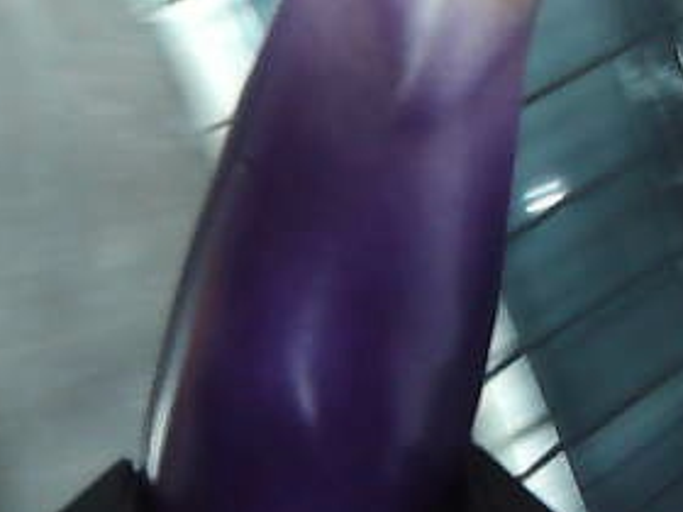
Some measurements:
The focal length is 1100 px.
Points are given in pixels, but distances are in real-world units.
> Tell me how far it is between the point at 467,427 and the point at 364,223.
Best guess: 2.3 centimetres.
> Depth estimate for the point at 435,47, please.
Close to 10.4 centimetres.
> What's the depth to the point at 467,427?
Approximately 10.8 centimetres.
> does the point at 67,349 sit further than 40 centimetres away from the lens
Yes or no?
No.
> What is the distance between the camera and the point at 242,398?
Roughly 10.1 centimetres.
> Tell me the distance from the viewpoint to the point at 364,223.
It's roughly 10.2 centimetres from the lens.
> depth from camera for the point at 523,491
Somewhere near 11.0 centimetres.
